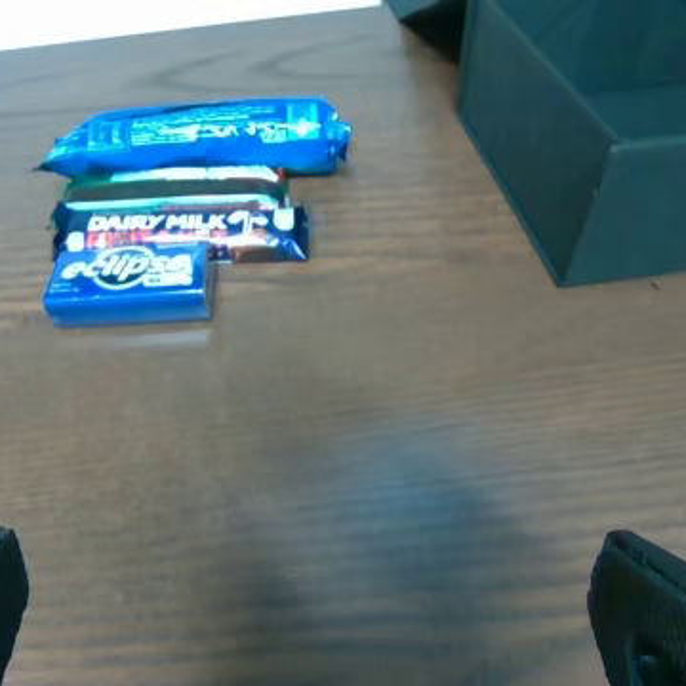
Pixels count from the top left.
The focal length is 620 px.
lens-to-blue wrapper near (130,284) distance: 0.296 metres.
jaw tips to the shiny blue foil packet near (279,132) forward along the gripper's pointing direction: 0.298 metres.
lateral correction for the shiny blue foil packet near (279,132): Left.
